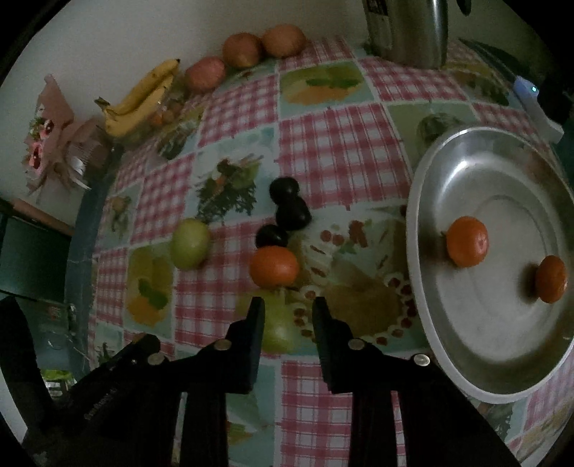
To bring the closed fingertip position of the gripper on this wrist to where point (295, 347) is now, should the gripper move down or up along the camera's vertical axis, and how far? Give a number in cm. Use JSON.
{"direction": "down", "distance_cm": 4.4}

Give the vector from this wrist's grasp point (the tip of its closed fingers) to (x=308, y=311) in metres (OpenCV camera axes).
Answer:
(0.017, 0.014, 0.038)

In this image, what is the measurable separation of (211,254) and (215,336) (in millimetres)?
81

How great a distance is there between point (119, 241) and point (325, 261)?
33.4cm

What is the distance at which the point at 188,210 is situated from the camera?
0.244 m

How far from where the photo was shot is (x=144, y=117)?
0.301 meters

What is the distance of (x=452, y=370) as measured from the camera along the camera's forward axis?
0.092m

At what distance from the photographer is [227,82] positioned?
30.9cm

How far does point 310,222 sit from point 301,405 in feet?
0.510

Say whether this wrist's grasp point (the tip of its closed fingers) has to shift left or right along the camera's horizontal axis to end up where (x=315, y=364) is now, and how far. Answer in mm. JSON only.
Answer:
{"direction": "right", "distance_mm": 22}

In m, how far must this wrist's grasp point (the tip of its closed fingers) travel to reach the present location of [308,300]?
0.045

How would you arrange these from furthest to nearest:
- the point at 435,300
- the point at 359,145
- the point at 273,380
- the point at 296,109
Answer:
1. the point at 296,109
2. the point at 359,145
3. the point at 273,380
4. the point at 435,300

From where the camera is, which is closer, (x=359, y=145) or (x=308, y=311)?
(x=308, y=311)

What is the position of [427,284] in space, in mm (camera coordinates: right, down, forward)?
(94, 25, 123)

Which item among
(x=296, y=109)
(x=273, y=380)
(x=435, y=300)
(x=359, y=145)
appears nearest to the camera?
(x=435, y=300)

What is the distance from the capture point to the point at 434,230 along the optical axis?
0.144 m

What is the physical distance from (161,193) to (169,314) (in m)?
0.172

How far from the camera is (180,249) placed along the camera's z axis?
18.8cm

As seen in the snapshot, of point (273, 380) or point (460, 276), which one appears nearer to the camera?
point (460, 276)

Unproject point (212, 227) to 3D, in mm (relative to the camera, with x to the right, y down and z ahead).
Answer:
(-78, -20, 223)

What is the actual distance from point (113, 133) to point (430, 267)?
1.840 ft

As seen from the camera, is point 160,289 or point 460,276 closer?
point 460,276

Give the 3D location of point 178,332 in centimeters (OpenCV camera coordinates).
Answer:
(-11.6, 9.2, 20.5)

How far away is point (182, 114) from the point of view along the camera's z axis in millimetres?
330

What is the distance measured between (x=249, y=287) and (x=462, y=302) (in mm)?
179

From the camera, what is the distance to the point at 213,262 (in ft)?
0.691

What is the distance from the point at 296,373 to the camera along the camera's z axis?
0.513 ft
